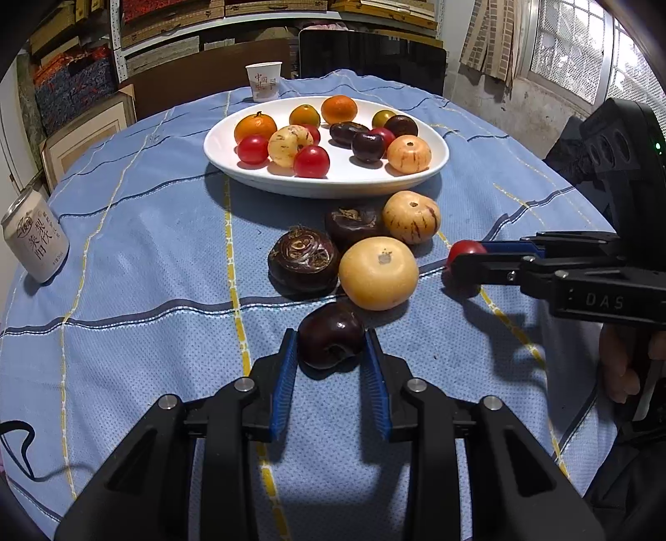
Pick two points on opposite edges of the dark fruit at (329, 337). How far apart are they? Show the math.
True size ≈ 2.7 cm
Endpoints: (314, 311), (342, 360)
Apparent size = √((342 - 314)² + (360 - 311)²) = 56 px
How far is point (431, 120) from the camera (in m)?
0.349
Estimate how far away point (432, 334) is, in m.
0.136
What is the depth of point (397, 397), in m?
0.074
